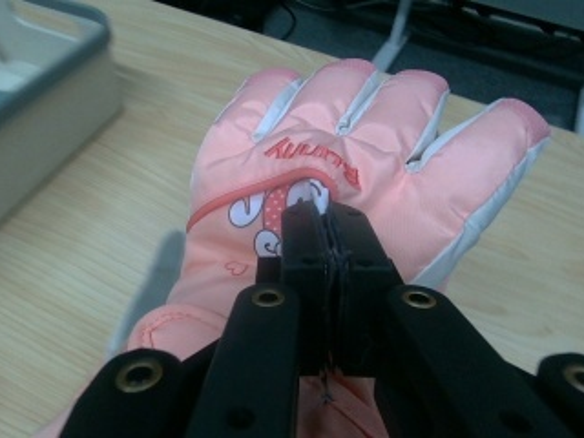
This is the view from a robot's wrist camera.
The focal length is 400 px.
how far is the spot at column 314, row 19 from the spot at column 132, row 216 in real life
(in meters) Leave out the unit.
1.7

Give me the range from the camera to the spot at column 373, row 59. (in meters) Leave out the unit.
1.5

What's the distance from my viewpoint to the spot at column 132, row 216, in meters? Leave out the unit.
0.3

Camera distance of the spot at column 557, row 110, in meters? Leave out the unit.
1.5

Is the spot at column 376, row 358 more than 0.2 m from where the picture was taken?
no

